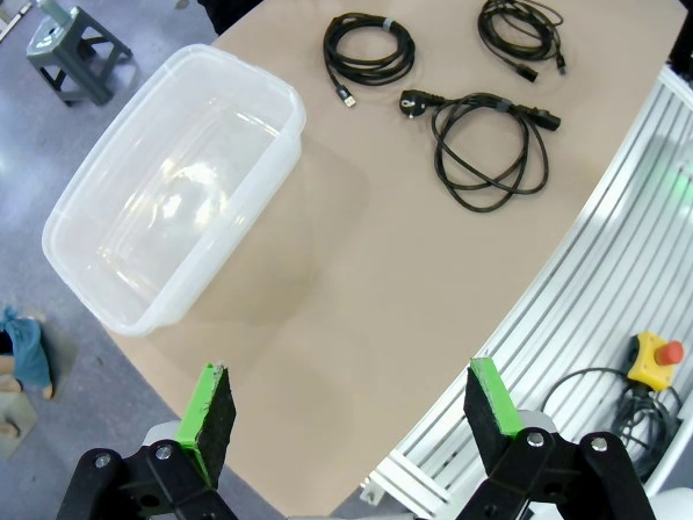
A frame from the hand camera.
what's the gap in depth from the spot at (576, 52) to the spot at (105, 373)
Report lengths in cm.
Roughly 85.0 centimetres farther from the camera.
The spot at (153, 246) — depth? Report lengths in cm.
It's 52.7 centimetres away.
hey which is further back, the spot at (78, 159) or the spot at (536, 22)
Probably the spot at (78, 159).
The spot at (510, 86) is how far from the camera? Report lengths in cm.
The depth is 54.6 centimetres.
Say how far the spot at (510, 86) is from the spot at (576, 52). Report lengths in cm.
Somewhere around 15.8 centimetres.
